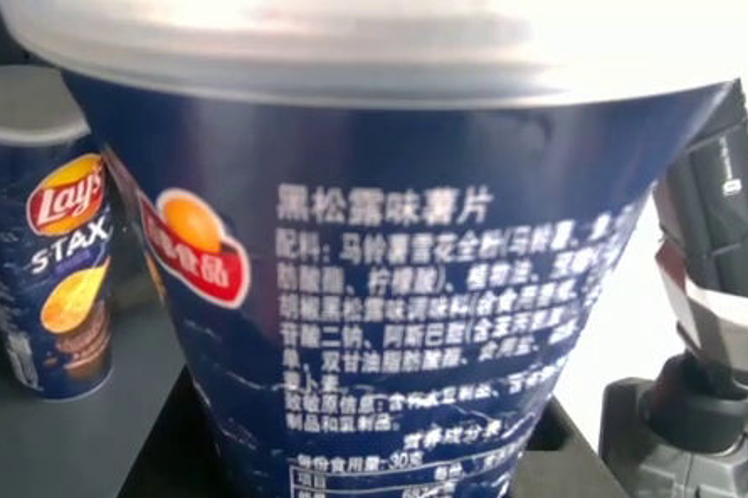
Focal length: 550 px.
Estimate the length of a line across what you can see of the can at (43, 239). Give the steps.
Actual span ~ 20.9 cm
Edges: (8, 65), (76, 398)
Apparent span = sqrt((76 - 8)**2 + (398 - 65)**2) = 340 px
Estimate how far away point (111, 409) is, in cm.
38.1
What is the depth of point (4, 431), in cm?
35.4
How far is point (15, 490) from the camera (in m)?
0.33
